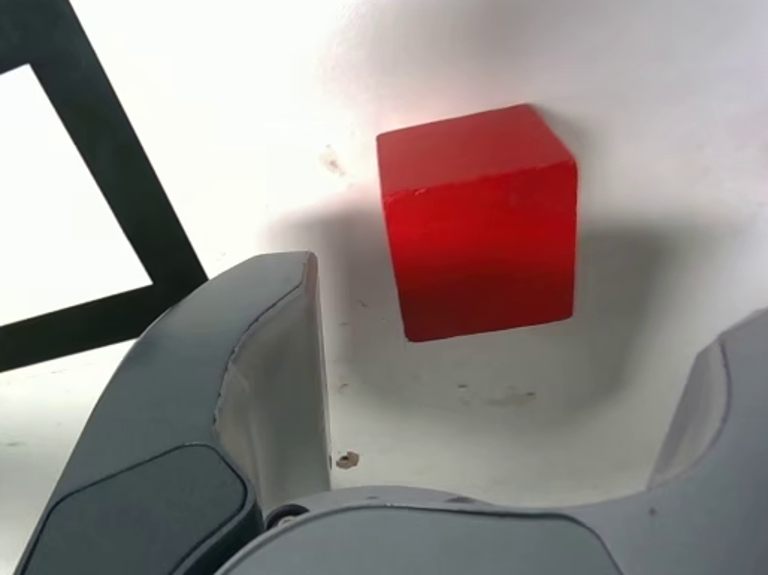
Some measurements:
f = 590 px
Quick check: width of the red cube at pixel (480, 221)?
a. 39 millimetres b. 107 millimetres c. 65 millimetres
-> a. 39 millimetres
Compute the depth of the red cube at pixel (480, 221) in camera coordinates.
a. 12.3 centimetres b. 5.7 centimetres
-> a. 12.3 centimetres
